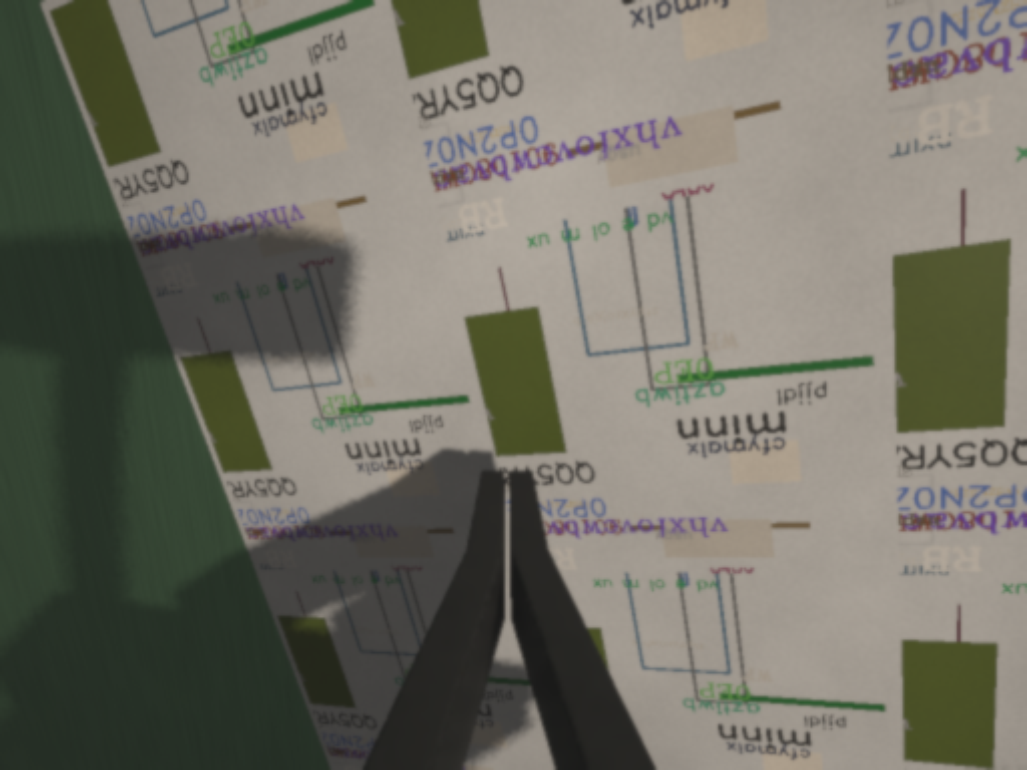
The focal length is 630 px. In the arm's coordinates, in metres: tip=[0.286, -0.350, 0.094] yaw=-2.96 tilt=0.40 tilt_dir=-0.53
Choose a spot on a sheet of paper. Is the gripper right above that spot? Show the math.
Sheet of paper: at (614, 331)
Spot straight below the gripper: (525, 475)
Gap right in the image ~ 0.016 m
Gap up in the image ~ 0.034 m
Image right, in the arm's axes = (cos(yaw), sin(yaw)) = (cos(-2.96), sin(-2.96)) = (-0.984, -0.181)
Image up, in the arm's axes = (-sin(yaw), cos(yaw)) = (0.181, -0.984)
Move = gap right * image right + gap up * image up = 0.016 * (-0.984, -0.181) + 0.034 * (0.181, -0.984) = (-0.010, -0.036) m
New position = tip + move = (0.286, -0.350) + (-0.010, -0.036) = (0.276, -0.386) m
Length of the move = sqrt((-0.010)**2 + (-0.036)**2) = 0.037 m
Lined up (within 0.02 m)? 0.037 >= 0.02, so no
